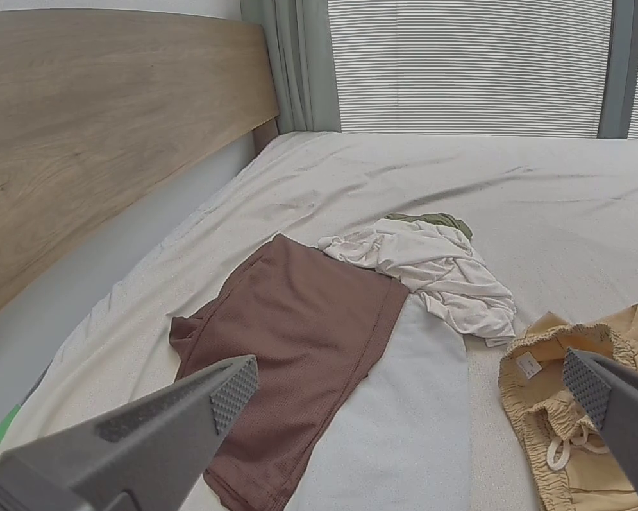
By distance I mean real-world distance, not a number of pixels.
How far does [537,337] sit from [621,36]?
157.2 cm

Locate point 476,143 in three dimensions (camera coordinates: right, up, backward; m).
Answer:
(0.580, 0.411, -1.090)

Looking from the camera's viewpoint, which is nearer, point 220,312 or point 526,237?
point 220,312

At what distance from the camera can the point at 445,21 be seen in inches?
43.36

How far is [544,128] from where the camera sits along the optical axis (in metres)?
1.228

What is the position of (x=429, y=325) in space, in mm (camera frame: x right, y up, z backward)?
(141, -95, -423)

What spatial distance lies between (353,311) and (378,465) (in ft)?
0.628

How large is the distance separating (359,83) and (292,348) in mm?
1285

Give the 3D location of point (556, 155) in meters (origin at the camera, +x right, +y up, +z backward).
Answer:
(0.815, 0.331, -0.919)

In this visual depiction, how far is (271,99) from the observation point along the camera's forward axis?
129.3cm

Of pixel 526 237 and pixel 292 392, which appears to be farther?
pixel 526 237

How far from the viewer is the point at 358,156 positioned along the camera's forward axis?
1.041m

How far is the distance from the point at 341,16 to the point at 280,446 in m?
1.485

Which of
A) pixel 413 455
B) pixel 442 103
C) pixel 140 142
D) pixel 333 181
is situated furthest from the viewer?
pixel 442 103

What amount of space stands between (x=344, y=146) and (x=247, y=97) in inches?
15.39

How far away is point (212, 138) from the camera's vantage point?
3.051 feet

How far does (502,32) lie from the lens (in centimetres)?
106.1

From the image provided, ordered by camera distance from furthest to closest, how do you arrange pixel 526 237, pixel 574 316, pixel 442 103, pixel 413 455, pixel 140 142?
1. pixel 442 103
2. pixel 140 142
3. pixel 526 237
4. pixel 574 316
5. pixel 413 455

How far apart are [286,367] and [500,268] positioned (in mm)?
386

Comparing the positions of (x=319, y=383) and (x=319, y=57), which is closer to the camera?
(x=319, y=383)

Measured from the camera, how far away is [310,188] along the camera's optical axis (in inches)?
33.76

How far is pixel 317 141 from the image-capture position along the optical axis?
123.5 centimetres

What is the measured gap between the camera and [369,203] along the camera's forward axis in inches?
29.86
